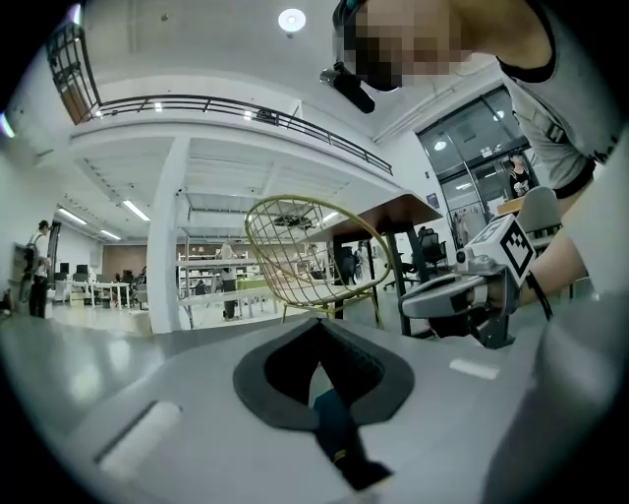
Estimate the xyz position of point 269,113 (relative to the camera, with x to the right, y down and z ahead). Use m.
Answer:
(-0.871, -2.557, 2.199)

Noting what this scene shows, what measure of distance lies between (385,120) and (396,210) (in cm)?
584.1

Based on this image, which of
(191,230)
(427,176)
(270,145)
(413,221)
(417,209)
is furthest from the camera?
(427,176)

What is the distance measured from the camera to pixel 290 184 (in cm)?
320.3

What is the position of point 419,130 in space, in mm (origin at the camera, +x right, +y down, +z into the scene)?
(3314, -3754, 3432)

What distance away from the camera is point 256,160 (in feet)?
7.572

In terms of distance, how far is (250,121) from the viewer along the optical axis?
164.0cm

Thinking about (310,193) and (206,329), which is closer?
(206,329)

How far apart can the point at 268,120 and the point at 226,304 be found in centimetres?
337.8

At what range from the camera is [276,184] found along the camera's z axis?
3.112 metres

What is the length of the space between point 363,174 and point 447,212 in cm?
242.8

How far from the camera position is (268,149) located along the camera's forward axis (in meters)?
1.854

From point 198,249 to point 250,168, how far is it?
15.333ft

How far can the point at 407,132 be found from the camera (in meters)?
3.570

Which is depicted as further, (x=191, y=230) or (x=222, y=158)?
(x=222, y=158)

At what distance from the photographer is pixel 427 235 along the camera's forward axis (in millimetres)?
3107

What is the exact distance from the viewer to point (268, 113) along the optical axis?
2189 millimetres

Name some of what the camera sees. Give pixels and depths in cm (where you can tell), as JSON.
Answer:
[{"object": "yellow wire chair", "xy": [295, 242]}, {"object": "dark table", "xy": [378, 214], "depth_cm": 50.7}]
